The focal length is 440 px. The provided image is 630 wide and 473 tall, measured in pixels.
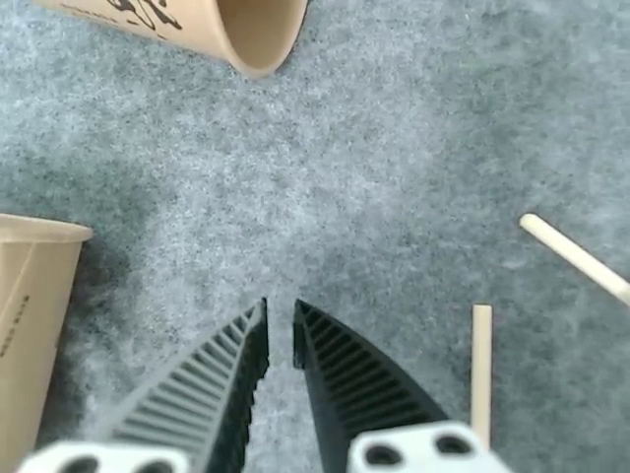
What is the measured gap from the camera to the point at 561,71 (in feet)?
0.502

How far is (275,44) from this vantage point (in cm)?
15.7

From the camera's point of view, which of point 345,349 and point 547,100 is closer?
point 345,349

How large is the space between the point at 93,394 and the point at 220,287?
0.058 metres

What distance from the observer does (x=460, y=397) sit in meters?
0.145

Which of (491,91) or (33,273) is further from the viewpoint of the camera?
(491,91)

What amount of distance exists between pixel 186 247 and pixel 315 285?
1.90 inches

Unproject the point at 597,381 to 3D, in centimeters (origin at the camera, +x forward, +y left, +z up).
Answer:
(14.1, -9.0, -4.6)

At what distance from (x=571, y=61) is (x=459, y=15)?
0.136 feet

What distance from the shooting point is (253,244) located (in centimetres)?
15.7

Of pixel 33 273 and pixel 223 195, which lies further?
pixel 223 195

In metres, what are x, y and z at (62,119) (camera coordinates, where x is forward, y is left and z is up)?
(0.169, 0.095, 0.045)

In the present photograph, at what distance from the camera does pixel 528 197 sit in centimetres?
14.9

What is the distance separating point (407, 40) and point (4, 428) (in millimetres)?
176

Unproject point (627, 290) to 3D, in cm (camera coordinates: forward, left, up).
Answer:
(14.0, -9.9, -1.7)

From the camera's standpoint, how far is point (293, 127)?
16.0cm

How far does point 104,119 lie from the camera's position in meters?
0.168

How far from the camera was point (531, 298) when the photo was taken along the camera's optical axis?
0.146 meters

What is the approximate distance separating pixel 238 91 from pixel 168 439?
12.2cm

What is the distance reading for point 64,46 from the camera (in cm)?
17.3

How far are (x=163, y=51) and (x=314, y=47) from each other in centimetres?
5.7
